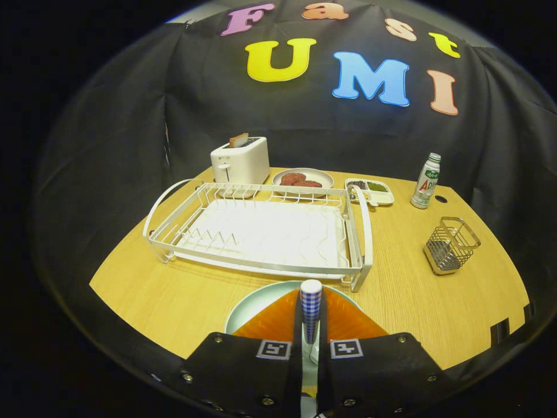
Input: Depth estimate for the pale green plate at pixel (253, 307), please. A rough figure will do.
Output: 244 millimetres
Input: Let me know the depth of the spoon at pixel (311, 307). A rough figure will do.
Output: 98 millimetres
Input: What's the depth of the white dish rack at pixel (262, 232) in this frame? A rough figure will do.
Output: 422 millimetres
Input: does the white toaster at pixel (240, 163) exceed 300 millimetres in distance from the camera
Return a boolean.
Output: true
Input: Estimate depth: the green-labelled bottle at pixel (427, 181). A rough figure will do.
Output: 416 millimetres
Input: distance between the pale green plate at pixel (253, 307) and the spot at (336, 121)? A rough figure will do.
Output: 796 millimetres
